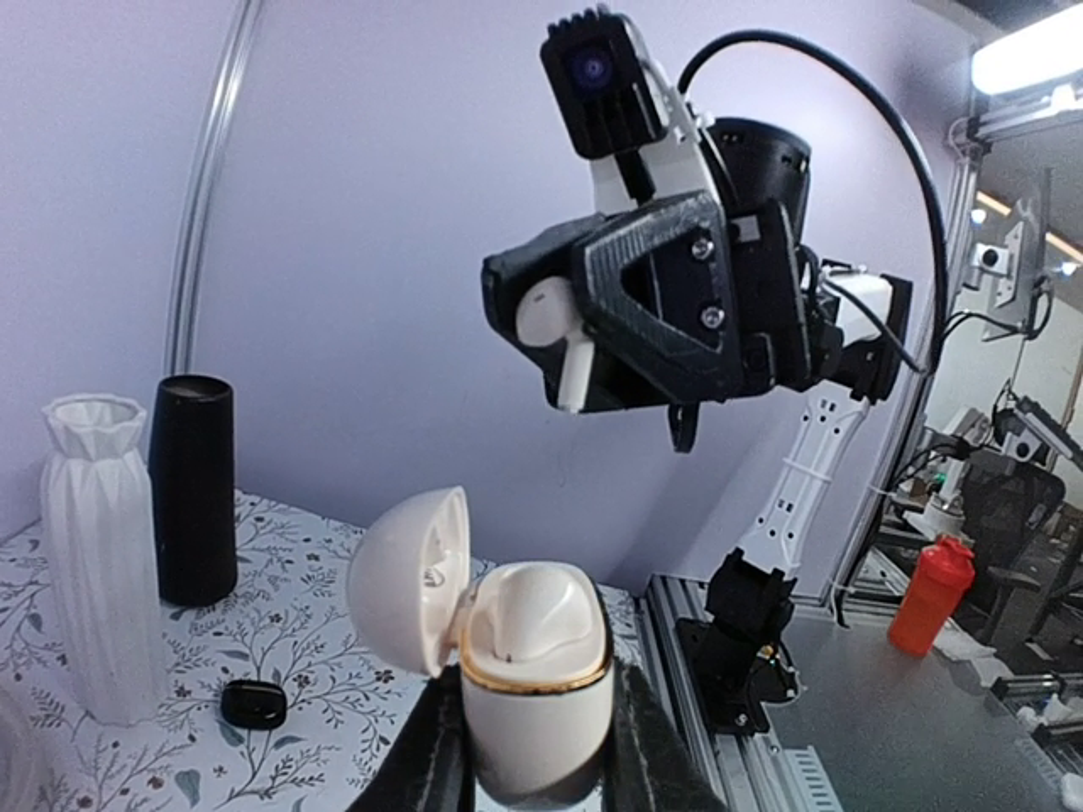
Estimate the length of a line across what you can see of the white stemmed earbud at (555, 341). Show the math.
Actual size ≈ 3.0 cm
Opposite edges: (534, 286), (581, 406)
Size in the image = √((581 - 534)² + (406 - 286)²) = 129 px
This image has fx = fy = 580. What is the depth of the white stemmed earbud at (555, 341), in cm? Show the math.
Distance = focal length · actual size / size in the image = 580 · 3.0 / 129 = 13.5 cm
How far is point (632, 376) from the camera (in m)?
0.166
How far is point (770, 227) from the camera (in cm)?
18.1
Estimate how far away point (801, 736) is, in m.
0.479
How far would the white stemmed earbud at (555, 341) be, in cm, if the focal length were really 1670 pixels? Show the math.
Distance = focal length · actual size / size in the image = 1670 · 3.0 / 129 = 38.8 cm
